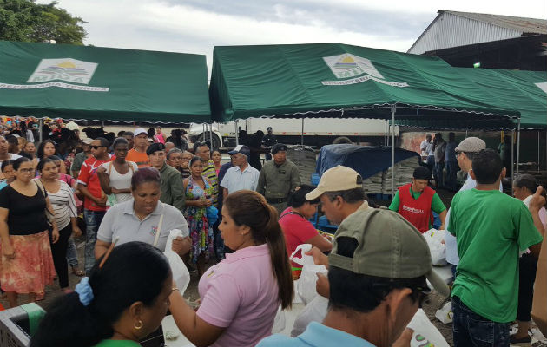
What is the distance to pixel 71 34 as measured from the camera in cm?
4197

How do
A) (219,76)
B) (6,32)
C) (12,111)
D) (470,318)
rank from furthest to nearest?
(6,32), (219,76), (12,111), (470,318)

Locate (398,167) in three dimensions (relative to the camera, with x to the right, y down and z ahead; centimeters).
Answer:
(306, -14, 1038)

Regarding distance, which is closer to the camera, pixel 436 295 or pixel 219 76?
pixel 436 295

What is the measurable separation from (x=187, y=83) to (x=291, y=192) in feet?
15.0

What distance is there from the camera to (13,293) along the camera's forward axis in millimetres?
4801

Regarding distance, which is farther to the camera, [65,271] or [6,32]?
[6,32]

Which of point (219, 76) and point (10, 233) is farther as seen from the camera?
point (219, 76)

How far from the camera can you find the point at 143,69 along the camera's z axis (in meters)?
10.2

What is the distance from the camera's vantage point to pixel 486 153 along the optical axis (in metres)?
2.96

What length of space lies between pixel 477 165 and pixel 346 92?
6.03 m

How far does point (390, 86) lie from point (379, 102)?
41.0 inches

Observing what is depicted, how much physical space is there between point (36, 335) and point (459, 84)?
10.9 meters

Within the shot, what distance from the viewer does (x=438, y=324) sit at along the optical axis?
483cm

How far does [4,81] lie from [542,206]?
9681 millimetres

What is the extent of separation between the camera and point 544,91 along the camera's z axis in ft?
40.9

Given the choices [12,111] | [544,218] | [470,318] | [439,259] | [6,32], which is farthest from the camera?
[6,32]

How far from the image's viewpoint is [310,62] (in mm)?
9906

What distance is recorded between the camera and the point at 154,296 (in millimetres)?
1551

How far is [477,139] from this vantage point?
4.01 meters

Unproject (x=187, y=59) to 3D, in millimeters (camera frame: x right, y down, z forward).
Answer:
(-2226, -2942, 10953)

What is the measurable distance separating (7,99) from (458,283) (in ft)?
28.6

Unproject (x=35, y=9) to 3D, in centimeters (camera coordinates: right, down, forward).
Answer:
(-1698, -1172, 3028)
